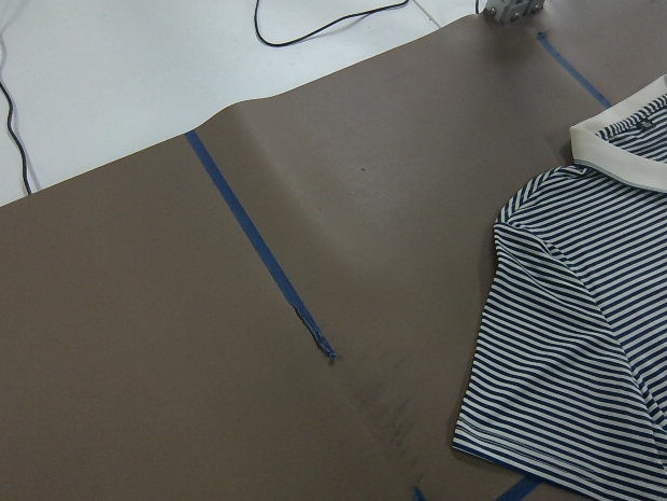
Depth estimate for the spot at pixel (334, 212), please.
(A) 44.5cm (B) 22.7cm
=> A
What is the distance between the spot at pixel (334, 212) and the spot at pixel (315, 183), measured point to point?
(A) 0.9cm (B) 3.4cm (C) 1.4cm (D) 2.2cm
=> B
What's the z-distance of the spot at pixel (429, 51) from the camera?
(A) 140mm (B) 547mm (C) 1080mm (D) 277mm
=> B
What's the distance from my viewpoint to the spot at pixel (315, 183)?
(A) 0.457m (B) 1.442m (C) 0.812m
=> A
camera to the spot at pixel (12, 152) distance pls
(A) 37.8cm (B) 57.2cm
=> B
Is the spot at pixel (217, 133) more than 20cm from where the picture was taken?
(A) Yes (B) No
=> A
